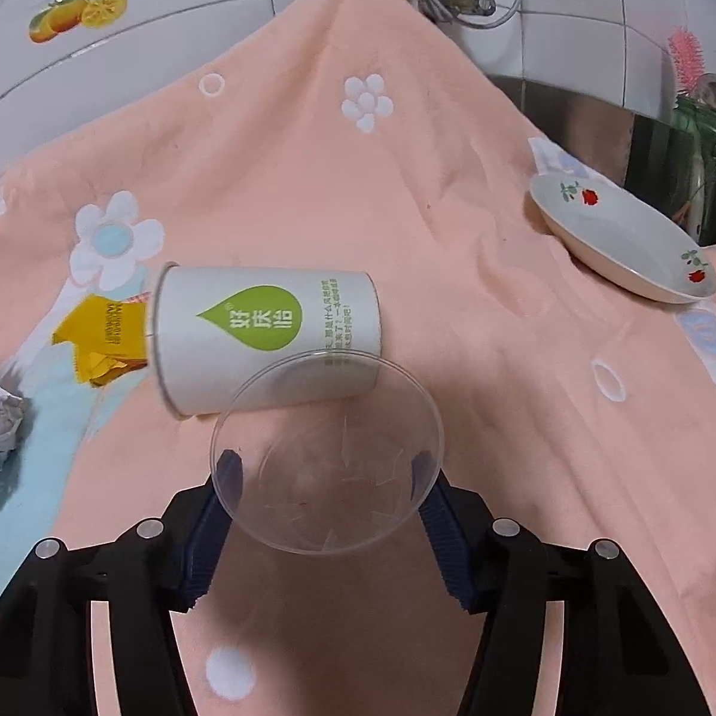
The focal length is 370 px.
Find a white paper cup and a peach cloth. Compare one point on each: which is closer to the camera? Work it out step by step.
White paper cup: pixel (217, 323), depth ≈ 12.1 cm
Peach cloth: pixel (253, 167), depth ≈ 25.9 cm
Compare the depths: 12.1 < 25.9
Closer to the camera: white paper cup
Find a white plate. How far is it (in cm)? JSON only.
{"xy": [612, 232], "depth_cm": 23.2}
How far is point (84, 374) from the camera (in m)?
0.186
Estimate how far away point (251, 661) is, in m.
0.096
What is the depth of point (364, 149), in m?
0.235
